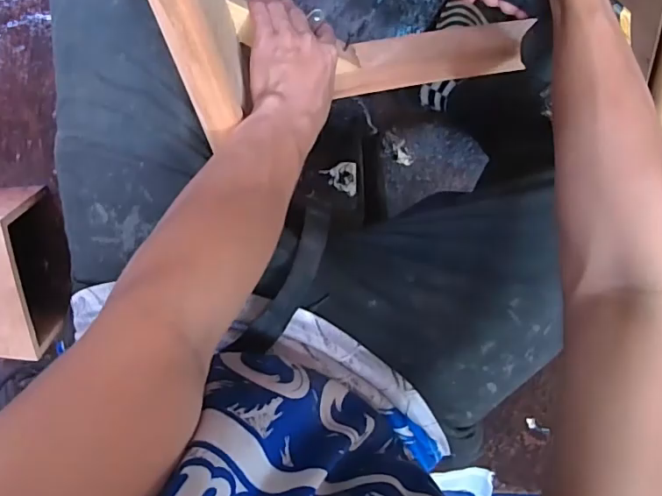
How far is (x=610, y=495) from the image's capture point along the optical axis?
21.6 cm

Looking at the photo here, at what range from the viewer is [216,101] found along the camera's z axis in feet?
1.257

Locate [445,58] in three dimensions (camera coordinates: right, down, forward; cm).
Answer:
(13.3, -20.5, 56.3)

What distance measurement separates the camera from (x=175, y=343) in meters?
0.247

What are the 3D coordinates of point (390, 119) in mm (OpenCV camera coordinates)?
(111, -228, 951)

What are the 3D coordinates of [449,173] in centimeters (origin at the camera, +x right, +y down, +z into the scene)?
(23.1, -13.9, 101.2)

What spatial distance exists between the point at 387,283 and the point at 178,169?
19.8cm

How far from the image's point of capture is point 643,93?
28.9 cm

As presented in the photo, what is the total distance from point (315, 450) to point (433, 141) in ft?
2.509

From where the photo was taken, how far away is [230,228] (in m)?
0.301

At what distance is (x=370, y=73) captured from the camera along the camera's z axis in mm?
555

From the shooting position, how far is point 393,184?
1.018 metres

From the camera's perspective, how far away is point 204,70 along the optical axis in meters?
0.359

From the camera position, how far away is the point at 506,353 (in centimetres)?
45.1

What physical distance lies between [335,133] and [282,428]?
2.334 ft
